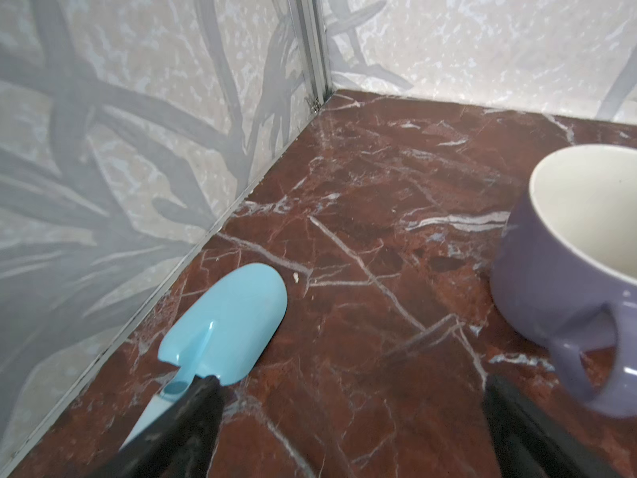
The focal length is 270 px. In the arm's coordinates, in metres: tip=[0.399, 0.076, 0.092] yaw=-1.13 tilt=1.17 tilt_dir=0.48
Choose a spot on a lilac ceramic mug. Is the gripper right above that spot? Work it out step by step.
Lilac ceramic mug: pixel (522, 285)
Spot straight below the gripper: (363, 429)
Gap right in the image ≈ 0.094 m
Gap up in the image ≈ 0.055 m
Image right, in the arm's axes = (cos(yaw), sin(yaw)) = (cos(-1.13), sin(-1.13)) = (0.427, -0.904)
Image up, in the arm's axes = (-sin(yaw), cos(yaw)) = (0.904, 0.427)
Move = gap right × image right + gap up × image up = 0.094 × (0.427, -0.904) + 0.055 × (0.904, 0.427) = (0.090, -0.061) m
New position = tip + move = (0.399, 0.076) + (0.090, -0.061) = (0.489, 0.015) m
Length of the move = √(0.090² + (-0.061)²) = 0.109 m
Lined up (within 0.02 m)? 0.109 ≥ 0.02, so no
